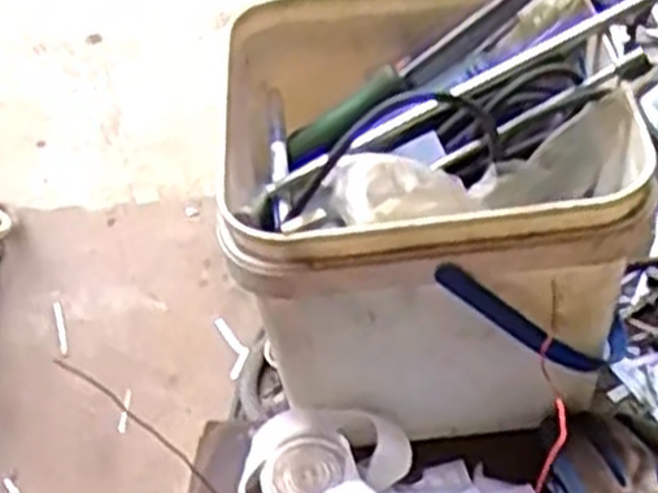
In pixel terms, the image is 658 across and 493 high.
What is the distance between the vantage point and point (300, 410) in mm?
539

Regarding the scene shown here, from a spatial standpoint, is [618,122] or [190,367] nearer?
[618,122]

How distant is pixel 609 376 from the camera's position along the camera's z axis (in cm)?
59.4

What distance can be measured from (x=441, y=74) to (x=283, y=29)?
0.292 ft

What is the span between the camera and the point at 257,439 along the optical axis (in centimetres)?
54.6

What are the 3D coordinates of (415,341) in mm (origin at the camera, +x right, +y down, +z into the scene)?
(44, 48, 496)

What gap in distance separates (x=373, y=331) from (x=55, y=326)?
4.224 feet

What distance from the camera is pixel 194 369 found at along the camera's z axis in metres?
1.556

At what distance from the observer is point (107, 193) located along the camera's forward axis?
1990mm

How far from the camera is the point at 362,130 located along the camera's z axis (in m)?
0.505

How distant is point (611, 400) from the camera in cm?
58.9

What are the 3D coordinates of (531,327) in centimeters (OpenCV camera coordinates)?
(10.1, 4.0, 49.0)

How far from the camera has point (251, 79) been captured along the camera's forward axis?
55.4 centimetres

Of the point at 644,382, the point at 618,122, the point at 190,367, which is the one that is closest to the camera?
the point at 618,122

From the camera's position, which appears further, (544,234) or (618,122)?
(618,122)

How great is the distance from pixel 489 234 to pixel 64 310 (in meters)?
1.319

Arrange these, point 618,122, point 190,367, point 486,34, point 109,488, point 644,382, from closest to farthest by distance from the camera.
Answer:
point 618,122
point 486,34
point 644,382
point 109,488
point 190,367

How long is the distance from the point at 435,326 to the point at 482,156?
93mm

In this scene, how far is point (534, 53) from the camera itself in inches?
19.93

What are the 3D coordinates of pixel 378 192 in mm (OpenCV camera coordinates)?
(23, -25, 464)

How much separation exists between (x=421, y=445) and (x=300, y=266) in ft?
0.588

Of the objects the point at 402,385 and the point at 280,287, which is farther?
the point at 402,385

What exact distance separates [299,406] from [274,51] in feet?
0.640
